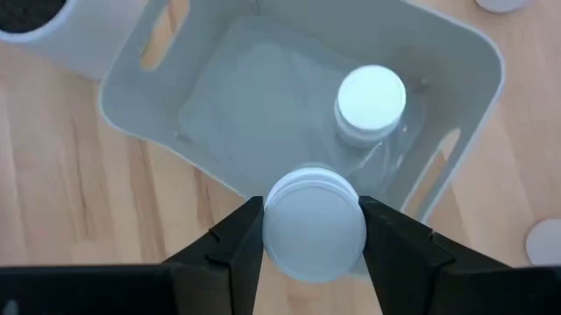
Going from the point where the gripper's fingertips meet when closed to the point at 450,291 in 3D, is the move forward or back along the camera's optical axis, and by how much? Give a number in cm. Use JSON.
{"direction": "back", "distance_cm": 5.5}

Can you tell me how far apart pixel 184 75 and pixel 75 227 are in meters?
0.173

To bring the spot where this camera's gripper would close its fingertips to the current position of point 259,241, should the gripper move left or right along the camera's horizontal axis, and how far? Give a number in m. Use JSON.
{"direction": "left", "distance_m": 0.018}

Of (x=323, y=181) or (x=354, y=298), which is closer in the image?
(x=323, y=181)

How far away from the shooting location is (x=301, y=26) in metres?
0.222

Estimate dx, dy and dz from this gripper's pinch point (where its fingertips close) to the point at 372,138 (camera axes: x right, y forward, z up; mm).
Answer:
(41, 51, 30)

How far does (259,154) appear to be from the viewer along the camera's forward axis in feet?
0.769

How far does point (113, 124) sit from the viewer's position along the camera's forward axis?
169 millimetres

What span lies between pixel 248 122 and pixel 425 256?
19.3 cm

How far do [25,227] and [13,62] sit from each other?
0.166 m

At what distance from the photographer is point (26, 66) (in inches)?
11.05

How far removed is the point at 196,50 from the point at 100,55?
78mm

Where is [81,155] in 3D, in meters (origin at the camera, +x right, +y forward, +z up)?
(-0.186, 0.262, 0.003)

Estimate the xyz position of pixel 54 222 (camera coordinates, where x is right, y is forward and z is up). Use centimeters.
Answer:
(-21.1, 26.1, -6.0)

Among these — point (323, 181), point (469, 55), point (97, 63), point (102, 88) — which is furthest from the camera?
point (97, 63)

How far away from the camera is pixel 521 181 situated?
0.668ft

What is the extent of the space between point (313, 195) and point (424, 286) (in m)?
0.040

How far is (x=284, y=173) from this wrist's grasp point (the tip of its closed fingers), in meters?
0.121

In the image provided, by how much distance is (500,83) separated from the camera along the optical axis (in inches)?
5.33

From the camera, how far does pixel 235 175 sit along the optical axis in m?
0.236

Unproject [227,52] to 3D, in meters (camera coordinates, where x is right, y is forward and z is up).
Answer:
(-0.047, 0.246, 0.092)

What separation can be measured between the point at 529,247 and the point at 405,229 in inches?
7.61

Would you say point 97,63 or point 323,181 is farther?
point 97,63

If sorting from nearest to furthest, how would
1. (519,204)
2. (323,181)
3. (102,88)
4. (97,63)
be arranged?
(323,181) < (102,88) < (519,204) < (97,63)

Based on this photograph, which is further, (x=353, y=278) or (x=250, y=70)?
(x=250, y=70)

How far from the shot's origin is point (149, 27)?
0.176 meters

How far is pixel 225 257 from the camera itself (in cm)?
6.1
